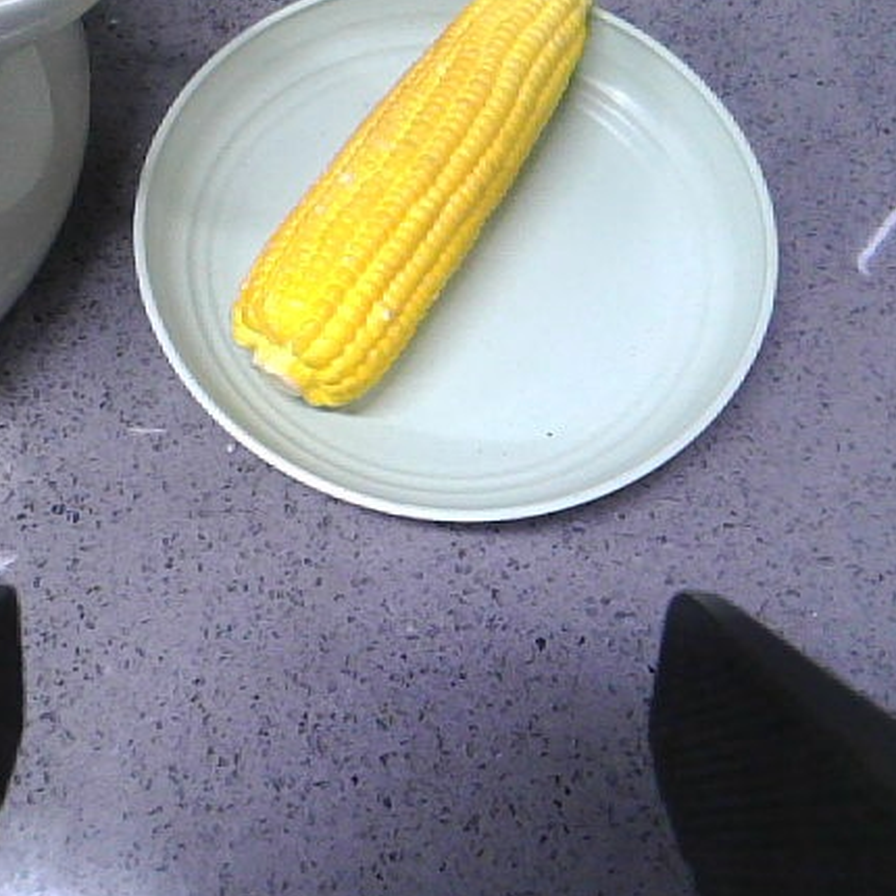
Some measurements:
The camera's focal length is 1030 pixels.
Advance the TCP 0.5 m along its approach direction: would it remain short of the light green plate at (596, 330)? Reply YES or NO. NO
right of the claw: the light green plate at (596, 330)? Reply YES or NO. YES
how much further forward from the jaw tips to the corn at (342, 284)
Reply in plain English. Along the gripper's pointing direction, the corn at (342, 284) lies ahead of the fingertips by 0.179 m.
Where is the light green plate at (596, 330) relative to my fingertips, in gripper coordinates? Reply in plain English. Measured from the fingertips in the tool frame, the light green plate at (596, 330) lies 0.079 m right, 0.023 m down and 0.210 m forward.
